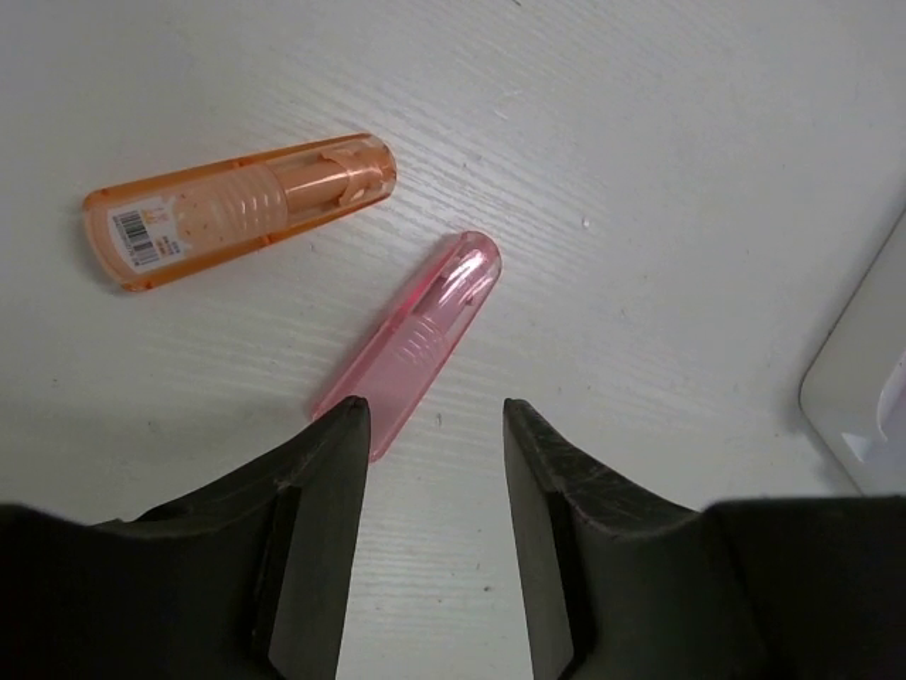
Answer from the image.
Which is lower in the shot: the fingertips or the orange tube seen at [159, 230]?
the fingertips
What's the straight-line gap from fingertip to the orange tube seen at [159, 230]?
8.5 centimeters
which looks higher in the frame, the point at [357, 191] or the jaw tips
the point at [357, 191]
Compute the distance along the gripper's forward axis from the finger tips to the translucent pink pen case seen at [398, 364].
2.9 centimeters
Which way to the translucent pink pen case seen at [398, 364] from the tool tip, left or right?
left
